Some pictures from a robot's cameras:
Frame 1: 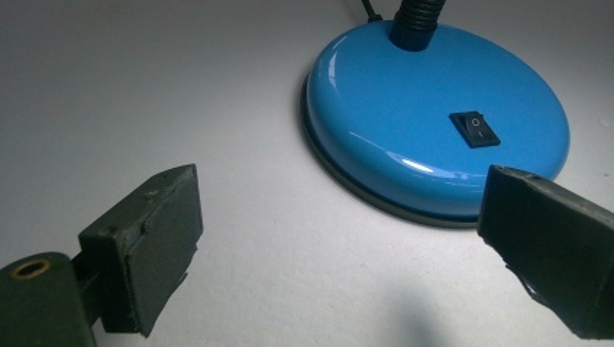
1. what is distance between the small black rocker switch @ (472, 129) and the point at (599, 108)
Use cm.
13.5
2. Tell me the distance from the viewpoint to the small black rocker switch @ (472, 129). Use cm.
14.2
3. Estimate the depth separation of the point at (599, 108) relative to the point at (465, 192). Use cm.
7.5
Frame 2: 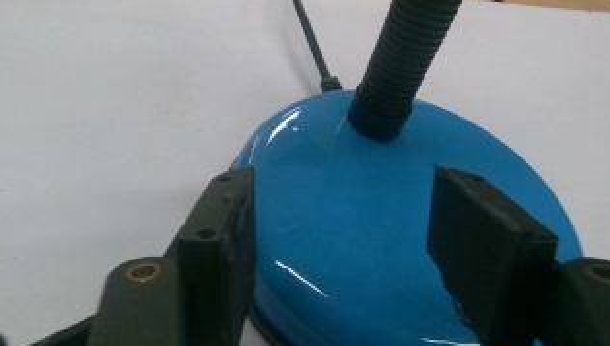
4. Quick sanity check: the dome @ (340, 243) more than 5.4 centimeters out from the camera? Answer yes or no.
Yes.
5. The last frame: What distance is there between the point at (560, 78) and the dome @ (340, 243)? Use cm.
27.2
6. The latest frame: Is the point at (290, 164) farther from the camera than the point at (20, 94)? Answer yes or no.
No.
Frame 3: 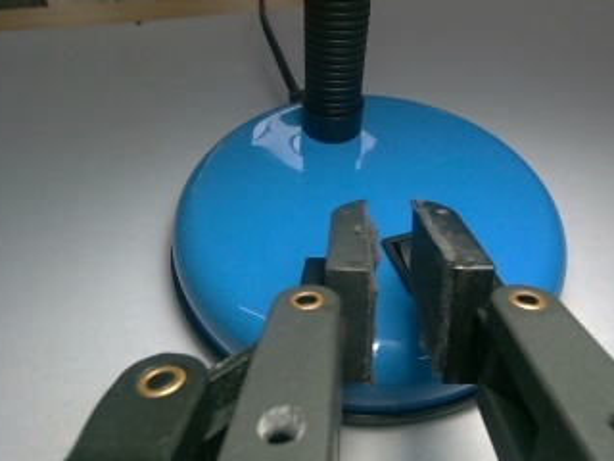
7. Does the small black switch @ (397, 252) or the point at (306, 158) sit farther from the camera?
point at (306, 158)
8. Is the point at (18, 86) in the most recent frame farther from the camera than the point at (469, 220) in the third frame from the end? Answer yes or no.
Yes.
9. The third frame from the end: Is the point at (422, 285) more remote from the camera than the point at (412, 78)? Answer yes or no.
No.
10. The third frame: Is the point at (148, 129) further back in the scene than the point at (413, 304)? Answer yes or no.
Yes.
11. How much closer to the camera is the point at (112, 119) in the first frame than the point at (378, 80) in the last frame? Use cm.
8.8
